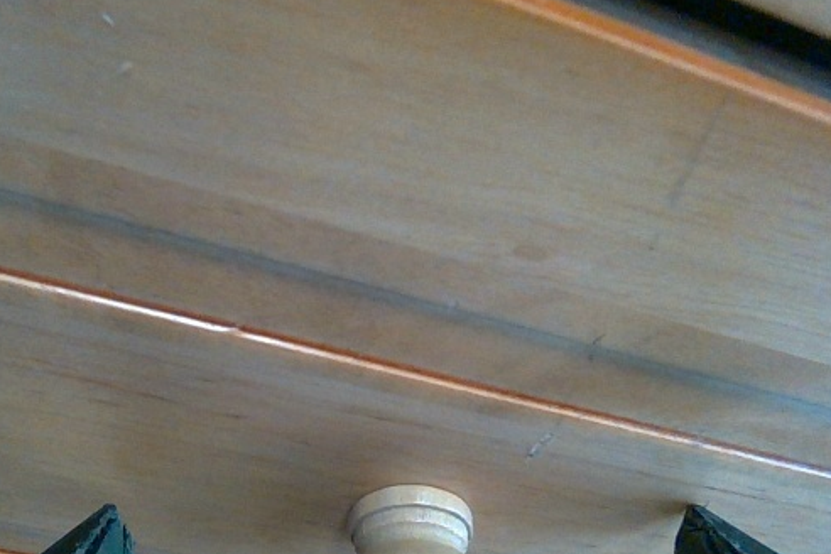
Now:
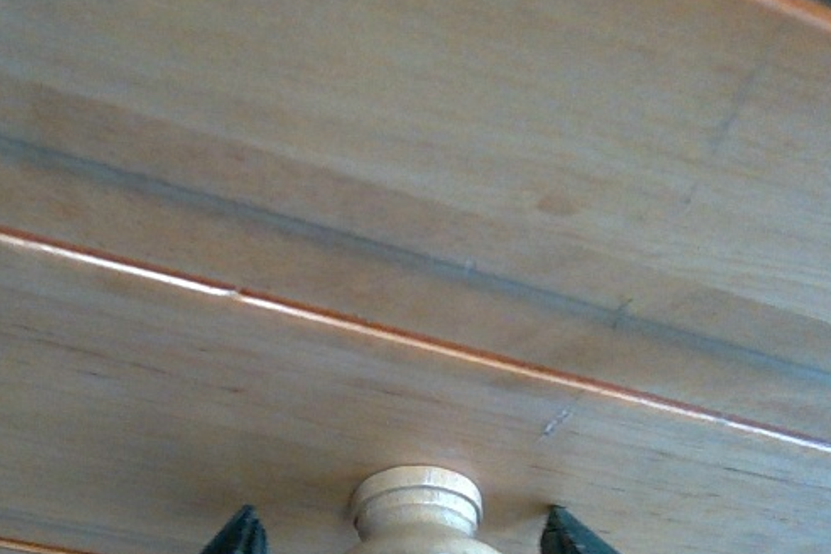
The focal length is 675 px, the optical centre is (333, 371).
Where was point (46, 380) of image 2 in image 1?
[60, 408]
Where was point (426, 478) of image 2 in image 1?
[418, 497]
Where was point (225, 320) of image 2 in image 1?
[226, 353]
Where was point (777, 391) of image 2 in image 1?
[748, 416]
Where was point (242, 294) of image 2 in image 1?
[242, 331]
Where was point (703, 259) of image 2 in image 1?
[669, 298]
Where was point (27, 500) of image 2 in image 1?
[42, 517]
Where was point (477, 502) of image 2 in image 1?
[467, 520]
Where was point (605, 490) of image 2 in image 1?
[590, 507]
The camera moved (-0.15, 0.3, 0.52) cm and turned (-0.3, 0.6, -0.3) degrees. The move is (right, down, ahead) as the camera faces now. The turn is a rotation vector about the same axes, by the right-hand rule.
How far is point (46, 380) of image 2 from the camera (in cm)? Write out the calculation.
Match in image 1: (60, 408)
Lens distortion: small
With the camera's turn undone = (60, 408) rotated by (0.3, -0.6, 0.3) degrees = (52, 403)
Parallax in y = 403 − 380 = 23 px
Pixels from centre = 403 − 371 = 32 px
Depth = (focal length × move down − pixels from centre × move ahead) ÷ parallax = (675 × 0.3 − 32 × 0.52) ÷ 23 = (202.5 − 16.64) ÷ 23 = 185.86 ÷ 23 = 8.1 cm
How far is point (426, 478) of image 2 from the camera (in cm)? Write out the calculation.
Match in image 1: (418, 497)
Lens distortion: small
With the camera's turn undone = (418, 497) rotated by (0.3, -0.6, 0.3) degrees = (410, 494)
Parallax in x = 410 − 426 = -16 px
Pixels from centre = 410 − 333 = 77 px
Depth = (focal length × move right − pixels from centre × move ahead) ÷ parallax = (675 × (-0.15) − 77 × 0.52) ÷ (-16) = (-101.25 − 40.04) ÷ (-16) = -141.29 ÷ (-16) = 8.8 cm
